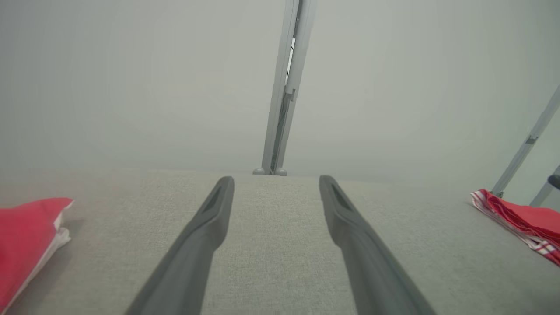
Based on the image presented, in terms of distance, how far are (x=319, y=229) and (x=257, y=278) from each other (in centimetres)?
10.6

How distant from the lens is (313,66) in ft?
1.949

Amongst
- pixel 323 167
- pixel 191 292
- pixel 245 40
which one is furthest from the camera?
pixel 323 167

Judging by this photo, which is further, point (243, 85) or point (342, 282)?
point (243, 85)

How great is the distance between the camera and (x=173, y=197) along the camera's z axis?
0.299 metres

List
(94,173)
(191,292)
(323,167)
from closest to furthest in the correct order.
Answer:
(191,292)
(94,173)
(323,167)

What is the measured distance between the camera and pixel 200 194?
1.032ft

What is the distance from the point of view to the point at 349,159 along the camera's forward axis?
73.6cm

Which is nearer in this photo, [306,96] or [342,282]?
[342,282]

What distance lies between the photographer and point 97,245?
0.683ft

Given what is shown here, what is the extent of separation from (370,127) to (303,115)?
0.753ft

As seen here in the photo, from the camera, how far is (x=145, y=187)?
0.310 m

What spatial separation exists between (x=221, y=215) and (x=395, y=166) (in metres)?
0.817

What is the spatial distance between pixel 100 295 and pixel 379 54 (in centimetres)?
74.0

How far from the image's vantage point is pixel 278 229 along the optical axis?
268mm

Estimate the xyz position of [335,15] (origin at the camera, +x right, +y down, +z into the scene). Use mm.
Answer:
(145, -391, 547)

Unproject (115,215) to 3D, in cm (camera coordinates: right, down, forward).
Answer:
(-19.7, 5.9, 25.1)

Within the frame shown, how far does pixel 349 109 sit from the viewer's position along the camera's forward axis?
0.658 metres

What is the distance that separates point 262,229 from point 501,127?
38.90 inches

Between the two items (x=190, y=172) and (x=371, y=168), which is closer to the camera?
(x=190, y=172)

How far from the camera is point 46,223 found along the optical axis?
0.177 metres

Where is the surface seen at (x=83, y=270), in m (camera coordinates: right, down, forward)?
(-0.176, 0.094, 0.183)

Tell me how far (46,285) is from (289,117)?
1.918 ft
